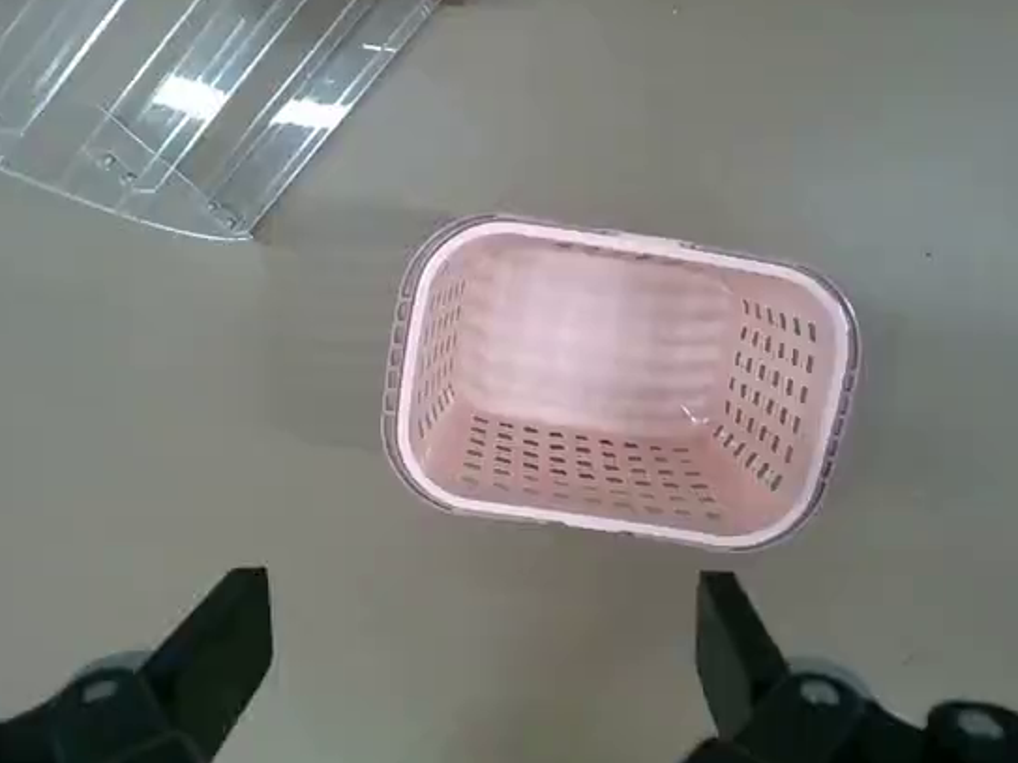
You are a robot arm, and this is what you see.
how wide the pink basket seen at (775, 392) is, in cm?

approx. 20.2 centimetres

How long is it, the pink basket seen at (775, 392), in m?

approx. 0.302 metres

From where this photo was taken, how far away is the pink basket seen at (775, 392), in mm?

approx. 548 millimetres

